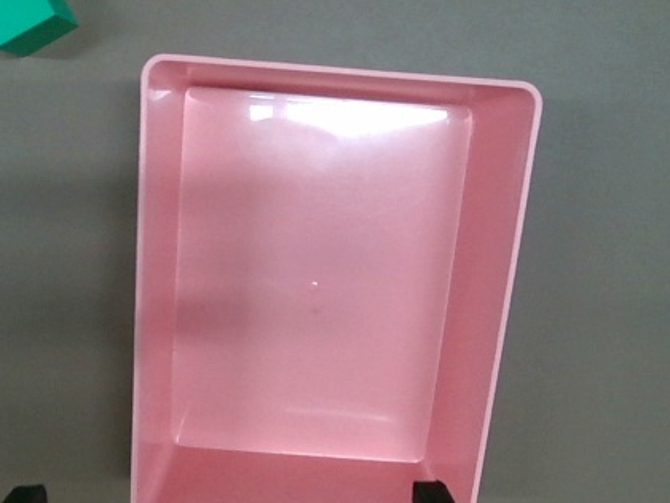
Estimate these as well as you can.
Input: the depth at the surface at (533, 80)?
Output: ~48cm
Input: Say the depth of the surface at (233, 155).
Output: ~47cm
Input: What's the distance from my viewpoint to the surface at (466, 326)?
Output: ~47cm
